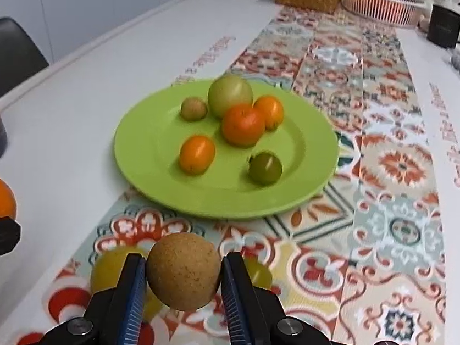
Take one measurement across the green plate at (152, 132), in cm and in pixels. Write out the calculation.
Physical span: about 21.5 cm
Edges: (113, 147), (338, 152)
Apparent span = sqrt((338 - 113)^2 + (152 - 147)^2) = 225 px
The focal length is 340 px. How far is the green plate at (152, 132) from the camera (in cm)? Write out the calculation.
Depth = focal length * physical span / apparent span = 340 * 21.5 / 225 = 32.5 cm
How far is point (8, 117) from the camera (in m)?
0.427
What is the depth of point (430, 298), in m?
0.198
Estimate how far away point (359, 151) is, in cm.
33.0
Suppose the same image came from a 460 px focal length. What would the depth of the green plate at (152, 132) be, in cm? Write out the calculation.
Depth = focal length * physical span / apparent span = 460 * 21.5 / 225 = 44.0 cm
